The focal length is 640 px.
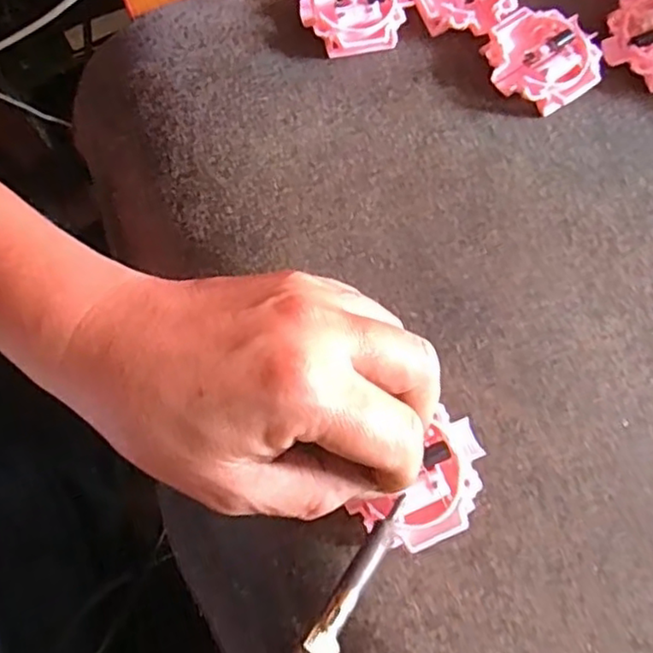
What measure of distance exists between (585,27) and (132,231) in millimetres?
250

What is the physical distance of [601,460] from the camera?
279 millimetres

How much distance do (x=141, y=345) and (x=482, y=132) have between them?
19.4 cm

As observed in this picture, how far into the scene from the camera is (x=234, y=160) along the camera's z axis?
294 millimetres

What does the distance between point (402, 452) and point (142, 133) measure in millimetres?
199

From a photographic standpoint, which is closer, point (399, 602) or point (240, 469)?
point (240, 469)

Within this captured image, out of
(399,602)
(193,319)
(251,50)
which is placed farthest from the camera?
(251,50)

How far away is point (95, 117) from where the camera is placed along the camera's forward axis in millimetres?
330

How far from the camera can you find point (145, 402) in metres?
0.21

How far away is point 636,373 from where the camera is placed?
0.29 metres

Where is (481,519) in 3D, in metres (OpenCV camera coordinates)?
(0.058, 0.070, 0.273)

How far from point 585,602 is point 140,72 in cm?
30.1

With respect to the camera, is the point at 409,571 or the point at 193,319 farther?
the point at 409,571

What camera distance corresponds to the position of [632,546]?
10.81 inches

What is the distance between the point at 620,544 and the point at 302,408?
0.15m

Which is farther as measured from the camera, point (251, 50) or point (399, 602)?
point (251, 50)

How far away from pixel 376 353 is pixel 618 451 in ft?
0.40

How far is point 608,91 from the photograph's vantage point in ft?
1.02

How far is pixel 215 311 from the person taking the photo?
8.61 inches

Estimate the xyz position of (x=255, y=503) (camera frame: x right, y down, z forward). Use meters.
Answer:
(-0.025, 0.056, 0.225)

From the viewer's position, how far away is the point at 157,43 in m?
0.31

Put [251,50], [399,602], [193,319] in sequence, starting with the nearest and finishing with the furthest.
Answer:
[193,319] → [399,602] → [251,50]

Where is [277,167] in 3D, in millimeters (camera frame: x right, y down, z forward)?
(-25, -78, 294)
